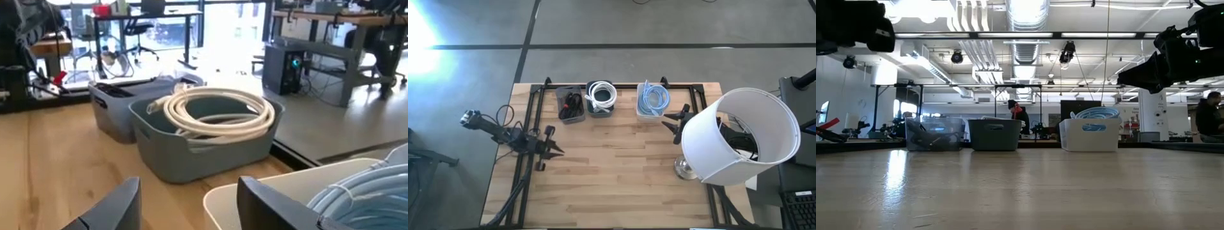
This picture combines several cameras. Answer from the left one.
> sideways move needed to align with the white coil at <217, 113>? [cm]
7.0cm right
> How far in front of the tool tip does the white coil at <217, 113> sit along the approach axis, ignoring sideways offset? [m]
0.385m
